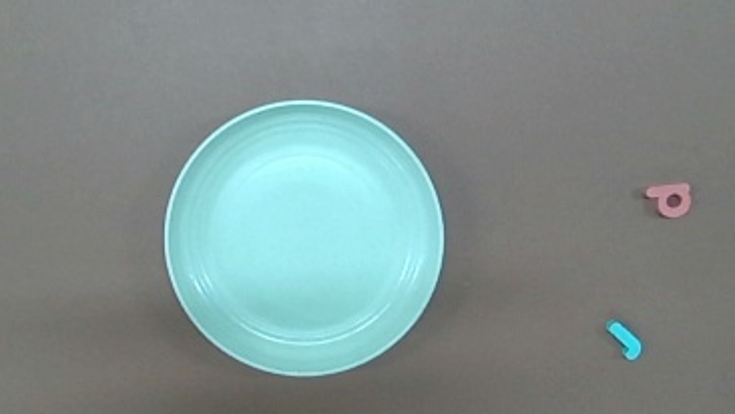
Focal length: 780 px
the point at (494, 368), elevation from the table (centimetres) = 0.0
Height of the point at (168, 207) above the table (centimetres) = 2.7
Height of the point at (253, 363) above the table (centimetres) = 2.5
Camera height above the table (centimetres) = 57.1
